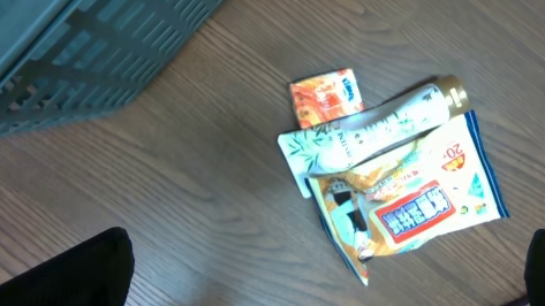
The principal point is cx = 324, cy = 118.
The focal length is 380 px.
Give the 3D coordinates of the packet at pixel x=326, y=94 relative to the camera origin, in cm, with the axis convention x right, y down, z forward.
=> (0.2, -2.6, 41.7)
